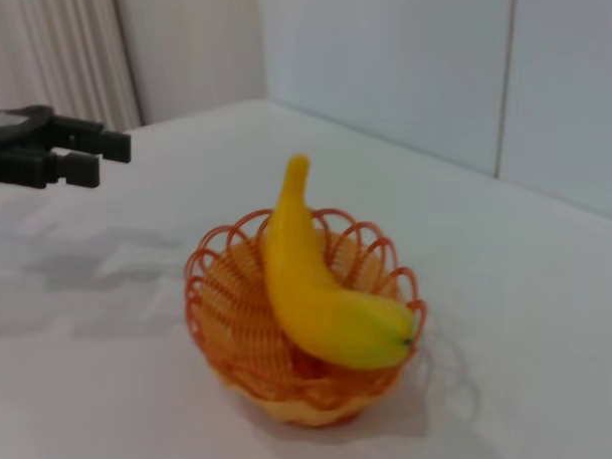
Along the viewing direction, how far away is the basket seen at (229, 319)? I'd say 13.5 inches.
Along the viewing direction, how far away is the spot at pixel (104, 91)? I'd say 59.1 inches.
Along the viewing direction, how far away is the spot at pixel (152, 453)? I'd say 11.2 inches.
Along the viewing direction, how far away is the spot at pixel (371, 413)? I'd say 11.6 inches.
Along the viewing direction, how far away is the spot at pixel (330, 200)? I'd say 20.4 inches.
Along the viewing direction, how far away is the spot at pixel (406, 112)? I'd say 23.6 inches.
